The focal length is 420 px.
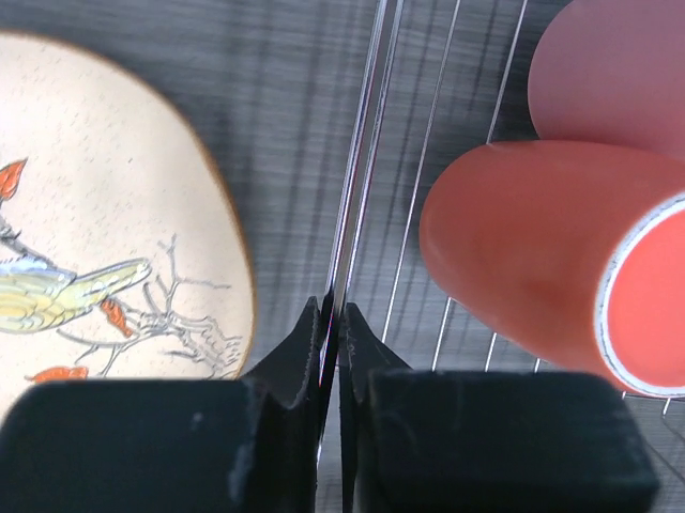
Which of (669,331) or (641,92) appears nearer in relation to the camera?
(669,331)

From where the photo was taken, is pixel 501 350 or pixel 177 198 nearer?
pixel 177 198

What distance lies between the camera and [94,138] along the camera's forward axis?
0.594 ft

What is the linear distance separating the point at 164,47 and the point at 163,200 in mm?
69

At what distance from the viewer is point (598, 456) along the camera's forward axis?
0.101ft

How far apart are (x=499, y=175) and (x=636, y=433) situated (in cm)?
13.1

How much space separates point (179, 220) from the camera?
19.5 centimetres

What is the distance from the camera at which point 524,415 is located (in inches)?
1.29

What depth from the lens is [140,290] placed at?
0.673ft

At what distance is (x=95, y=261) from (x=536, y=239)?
0.19 m

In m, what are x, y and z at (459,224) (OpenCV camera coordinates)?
(0.045, -0.013, 0.162)

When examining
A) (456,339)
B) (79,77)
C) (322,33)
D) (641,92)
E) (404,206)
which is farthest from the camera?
(456,339)

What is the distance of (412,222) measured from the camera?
8.87 inches

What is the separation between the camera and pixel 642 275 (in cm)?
10.3

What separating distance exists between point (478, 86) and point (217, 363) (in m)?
0.19

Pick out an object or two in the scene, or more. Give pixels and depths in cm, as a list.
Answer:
- mug [524, 257]: 12.6 cm

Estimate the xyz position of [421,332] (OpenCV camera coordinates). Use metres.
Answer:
(0.045, 0.043, 0.243)

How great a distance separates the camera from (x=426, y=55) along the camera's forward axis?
0.20 m
